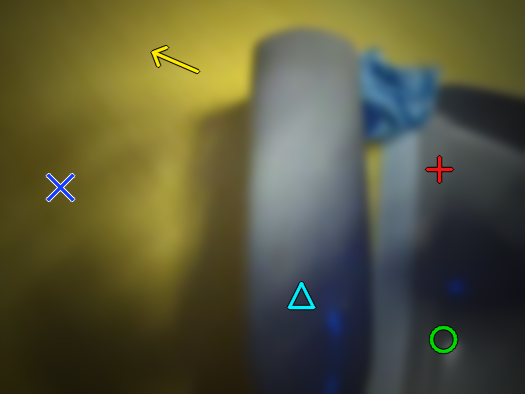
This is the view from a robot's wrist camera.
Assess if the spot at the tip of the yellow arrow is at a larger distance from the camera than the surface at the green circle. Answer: Yes
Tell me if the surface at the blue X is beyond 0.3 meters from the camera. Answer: No
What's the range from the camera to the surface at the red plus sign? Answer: About 0.169 meters
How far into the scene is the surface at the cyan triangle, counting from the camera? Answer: About 0.091 meters
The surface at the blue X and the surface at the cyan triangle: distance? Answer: About 0.129 meters
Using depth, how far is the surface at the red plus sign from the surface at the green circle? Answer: About 0.089 meters
